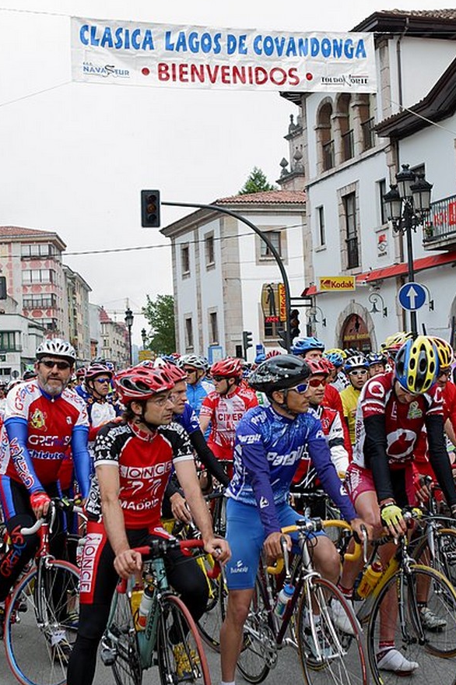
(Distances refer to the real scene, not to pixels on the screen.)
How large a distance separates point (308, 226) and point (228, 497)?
3070 cm

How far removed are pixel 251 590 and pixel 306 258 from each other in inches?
1270

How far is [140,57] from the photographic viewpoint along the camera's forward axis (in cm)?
1349

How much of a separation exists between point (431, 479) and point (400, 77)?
2441 centimetres

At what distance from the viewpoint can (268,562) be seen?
5.32 metres

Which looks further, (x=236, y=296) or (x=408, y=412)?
(x=236, y=296)

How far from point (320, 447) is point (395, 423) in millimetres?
660

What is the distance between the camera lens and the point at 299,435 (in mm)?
5308

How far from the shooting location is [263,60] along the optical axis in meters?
13.7

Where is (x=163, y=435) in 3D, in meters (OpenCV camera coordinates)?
(-0.35, 0.50, 5.06)

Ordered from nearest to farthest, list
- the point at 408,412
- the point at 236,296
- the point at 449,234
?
the point at 408,412, the point at 449,234, the point at 236,296

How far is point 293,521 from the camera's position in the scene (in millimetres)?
5489

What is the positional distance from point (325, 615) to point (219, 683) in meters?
1.29

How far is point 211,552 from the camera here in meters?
4.71

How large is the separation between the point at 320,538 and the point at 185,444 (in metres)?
0.90

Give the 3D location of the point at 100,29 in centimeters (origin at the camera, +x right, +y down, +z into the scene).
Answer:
(-180, -442, 1333)

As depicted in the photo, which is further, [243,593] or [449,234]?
[449,234]

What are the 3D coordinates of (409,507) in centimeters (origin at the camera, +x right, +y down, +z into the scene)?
(109, 98, 557)

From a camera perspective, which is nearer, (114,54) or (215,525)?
(215,525)

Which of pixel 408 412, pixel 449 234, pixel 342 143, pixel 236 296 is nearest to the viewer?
pixel 408 412

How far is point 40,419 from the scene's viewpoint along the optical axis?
640 centimetres

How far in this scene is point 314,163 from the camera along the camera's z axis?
35.2 meters

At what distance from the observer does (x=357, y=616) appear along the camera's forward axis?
5913mm
